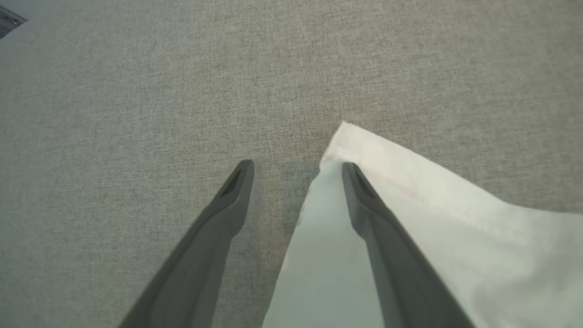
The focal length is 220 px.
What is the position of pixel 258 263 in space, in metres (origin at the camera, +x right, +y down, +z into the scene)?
(-0.016, 0.053, 0.110)

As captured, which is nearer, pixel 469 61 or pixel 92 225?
pixel 469 61

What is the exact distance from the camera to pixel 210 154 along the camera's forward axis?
0.399 feet

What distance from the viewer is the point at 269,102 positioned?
12.1 centimetres

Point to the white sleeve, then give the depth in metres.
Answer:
[410, 218], 0.100 metres

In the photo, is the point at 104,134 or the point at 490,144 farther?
the point at 104,134

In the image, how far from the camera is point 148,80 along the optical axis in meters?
0.137

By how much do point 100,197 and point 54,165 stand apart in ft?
0.157

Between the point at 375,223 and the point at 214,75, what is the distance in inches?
4.55

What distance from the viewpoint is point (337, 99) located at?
11.5 cm

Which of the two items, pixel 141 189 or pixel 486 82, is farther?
pixel 141 189

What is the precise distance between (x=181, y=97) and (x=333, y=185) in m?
0.101

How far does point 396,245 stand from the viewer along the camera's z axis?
6.6 cm

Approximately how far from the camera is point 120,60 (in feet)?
0.473

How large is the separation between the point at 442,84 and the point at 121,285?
20.4 cm

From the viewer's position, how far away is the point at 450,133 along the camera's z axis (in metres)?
0.105

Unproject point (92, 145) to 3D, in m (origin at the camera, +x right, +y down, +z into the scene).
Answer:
(-0.126, -0.007, 0.137)

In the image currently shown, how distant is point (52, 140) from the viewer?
0.474 feet
